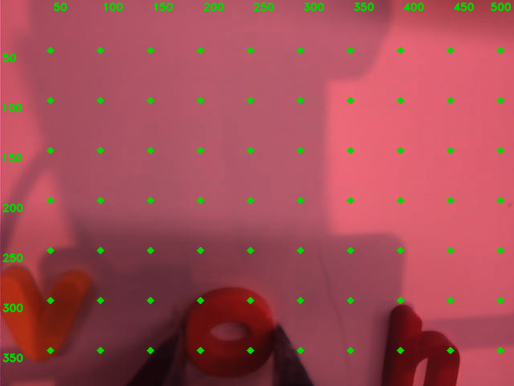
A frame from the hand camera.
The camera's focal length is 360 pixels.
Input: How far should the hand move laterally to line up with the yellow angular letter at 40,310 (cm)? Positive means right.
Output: -4.7
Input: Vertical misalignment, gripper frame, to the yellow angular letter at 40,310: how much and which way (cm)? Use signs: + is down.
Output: -0.8
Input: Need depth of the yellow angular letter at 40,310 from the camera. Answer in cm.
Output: 9.2
